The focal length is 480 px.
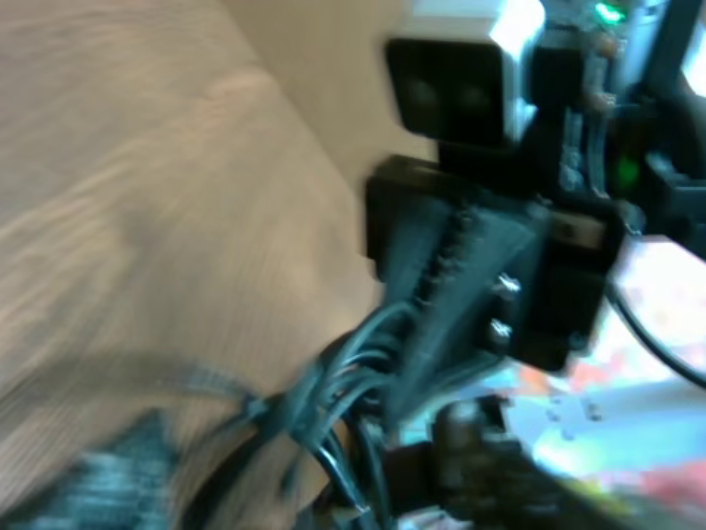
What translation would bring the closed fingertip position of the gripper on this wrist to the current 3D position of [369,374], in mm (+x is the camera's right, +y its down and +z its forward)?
(12, -1, 51)

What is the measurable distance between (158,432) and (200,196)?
43.0 cm

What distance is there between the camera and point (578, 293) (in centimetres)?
18.5

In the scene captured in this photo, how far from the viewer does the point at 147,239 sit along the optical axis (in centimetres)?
39.0

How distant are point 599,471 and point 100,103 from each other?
0.520 meters

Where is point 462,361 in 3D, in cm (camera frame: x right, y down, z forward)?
(3.9, 3.5, 17.5)

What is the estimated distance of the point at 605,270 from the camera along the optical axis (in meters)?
0.177

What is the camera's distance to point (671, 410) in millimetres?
375

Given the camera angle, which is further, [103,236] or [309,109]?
[309,109]

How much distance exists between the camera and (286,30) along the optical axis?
789mm

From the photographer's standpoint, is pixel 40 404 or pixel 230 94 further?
pixel 230 94

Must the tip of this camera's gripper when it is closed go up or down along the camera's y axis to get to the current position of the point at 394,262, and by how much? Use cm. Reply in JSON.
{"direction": "up", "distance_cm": 3.5}

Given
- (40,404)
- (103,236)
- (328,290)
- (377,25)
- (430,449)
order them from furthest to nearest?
(377,25) → (328,290) → (430,449) → (103,236) → (40,404)

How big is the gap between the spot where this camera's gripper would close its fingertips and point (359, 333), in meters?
0.055

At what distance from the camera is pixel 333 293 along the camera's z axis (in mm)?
647

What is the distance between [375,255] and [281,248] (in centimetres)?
37.0

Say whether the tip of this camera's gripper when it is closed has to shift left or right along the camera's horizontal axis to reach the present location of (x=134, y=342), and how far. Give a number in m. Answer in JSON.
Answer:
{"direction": "left", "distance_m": 0.151}

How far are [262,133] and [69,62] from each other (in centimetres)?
30.6

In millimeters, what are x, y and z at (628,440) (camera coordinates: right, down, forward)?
(211, 135, 378)

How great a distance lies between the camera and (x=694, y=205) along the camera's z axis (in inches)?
8.99

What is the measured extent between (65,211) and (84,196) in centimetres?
2.5

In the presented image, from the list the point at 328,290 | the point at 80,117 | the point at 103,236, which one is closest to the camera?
the point at 103,236

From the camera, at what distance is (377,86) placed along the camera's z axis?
2.703 feet

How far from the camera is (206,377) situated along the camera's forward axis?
381mm

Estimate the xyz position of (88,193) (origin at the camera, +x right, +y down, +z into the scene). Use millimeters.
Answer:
(-205, -55, 356)

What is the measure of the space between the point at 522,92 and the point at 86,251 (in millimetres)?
307

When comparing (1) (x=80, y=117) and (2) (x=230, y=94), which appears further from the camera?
(2) (x=230, y=94)
